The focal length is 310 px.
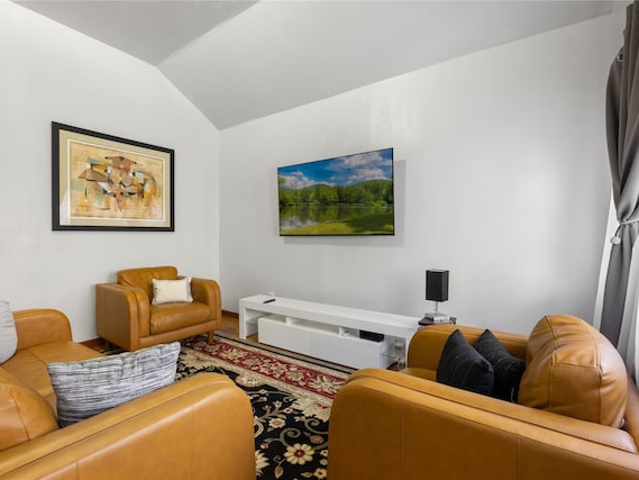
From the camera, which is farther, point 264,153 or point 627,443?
point 264,153

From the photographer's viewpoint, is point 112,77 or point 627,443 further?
point 112,77

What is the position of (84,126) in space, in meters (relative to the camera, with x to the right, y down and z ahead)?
(-2.54, -1.23, 3.31)

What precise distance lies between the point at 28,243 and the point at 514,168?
452cm

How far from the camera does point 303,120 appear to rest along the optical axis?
12.7ft

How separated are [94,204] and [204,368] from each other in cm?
220

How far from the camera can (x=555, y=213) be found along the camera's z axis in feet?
8.35

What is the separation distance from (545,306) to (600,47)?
198 centimetres

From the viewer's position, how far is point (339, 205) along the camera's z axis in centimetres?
356

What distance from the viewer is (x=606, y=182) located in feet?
7.74

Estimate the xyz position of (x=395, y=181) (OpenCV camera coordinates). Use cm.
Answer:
(78, -60, 326)

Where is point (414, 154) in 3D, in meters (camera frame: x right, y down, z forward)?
(0.95, -0.85, 3.15)

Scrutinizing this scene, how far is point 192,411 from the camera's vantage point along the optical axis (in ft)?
3.33

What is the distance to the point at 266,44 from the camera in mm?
3261

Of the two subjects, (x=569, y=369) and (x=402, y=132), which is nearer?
(x=569, y=369)

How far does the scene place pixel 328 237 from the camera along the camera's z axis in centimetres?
374

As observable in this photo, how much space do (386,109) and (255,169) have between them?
1945 millimetres

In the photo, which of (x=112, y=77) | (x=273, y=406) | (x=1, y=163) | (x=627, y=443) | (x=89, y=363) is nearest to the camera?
(x=627, y=443)

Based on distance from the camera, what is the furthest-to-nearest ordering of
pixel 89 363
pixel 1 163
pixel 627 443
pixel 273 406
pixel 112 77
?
pixel 112 77
pixel 1 163
pixel 273 406
pixel 89 363
pixel 627 443

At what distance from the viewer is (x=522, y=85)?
2.65 metres

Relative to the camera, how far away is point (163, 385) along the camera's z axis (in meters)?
1.17

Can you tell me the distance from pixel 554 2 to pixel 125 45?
411 centimetres

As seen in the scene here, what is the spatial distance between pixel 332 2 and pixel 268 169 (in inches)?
79.7
